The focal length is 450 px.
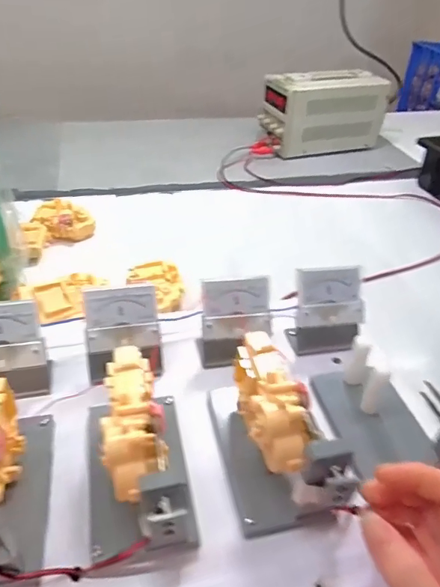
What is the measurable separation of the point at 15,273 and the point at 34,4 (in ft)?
3.956

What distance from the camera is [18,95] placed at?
1450mm

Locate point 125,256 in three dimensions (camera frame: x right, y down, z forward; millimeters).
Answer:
(-146, -57, 693)

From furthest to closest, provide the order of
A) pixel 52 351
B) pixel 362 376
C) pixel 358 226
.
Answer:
pixel 358 226 > pixel 52 351 > pixel 362 376

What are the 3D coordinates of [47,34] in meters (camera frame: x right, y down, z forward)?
(-0.540, -0.811, 1.401)

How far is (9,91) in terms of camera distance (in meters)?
1.426

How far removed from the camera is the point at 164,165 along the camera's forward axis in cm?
98.0

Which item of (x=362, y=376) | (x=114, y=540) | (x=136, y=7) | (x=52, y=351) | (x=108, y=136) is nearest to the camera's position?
(x=114, y=540)

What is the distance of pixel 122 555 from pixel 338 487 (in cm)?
13.7

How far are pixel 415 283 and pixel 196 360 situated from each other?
395mm

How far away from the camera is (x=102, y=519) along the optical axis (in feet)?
0.970

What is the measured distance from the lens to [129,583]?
0.276 metres

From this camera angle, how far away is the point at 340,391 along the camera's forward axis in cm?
39.5

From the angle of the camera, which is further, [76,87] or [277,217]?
[76,87]

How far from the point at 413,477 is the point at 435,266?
53.2 centimetres

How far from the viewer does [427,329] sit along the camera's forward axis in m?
0.596

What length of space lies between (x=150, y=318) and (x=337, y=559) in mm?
227

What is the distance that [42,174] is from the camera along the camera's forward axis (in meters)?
0.882

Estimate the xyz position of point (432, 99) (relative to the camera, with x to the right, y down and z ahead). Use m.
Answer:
(0.871, -0.791, 1.832)

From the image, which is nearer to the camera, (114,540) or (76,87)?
(114,540)

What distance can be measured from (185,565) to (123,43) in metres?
1.580

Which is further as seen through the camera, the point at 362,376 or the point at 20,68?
the point at 20,68

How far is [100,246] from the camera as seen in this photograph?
0.696 m
